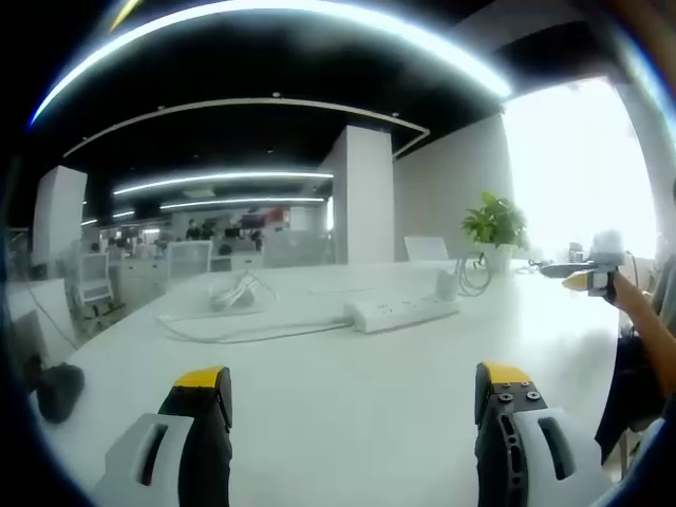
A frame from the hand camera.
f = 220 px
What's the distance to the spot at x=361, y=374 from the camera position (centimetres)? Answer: Somewhere near 20.3cm.
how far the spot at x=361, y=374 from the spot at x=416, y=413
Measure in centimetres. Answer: Just about 7.3cm.
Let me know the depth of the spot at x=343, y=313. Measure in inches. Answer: The camera is 14.2in from the spot at x=343, y=313.
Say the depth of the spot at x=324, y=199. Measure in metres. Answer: Roughly 4.442m from the viewpoint.
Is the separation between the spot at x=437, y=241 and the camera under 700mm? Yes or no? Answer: no
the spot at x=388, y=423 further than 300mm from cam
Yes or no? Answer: no
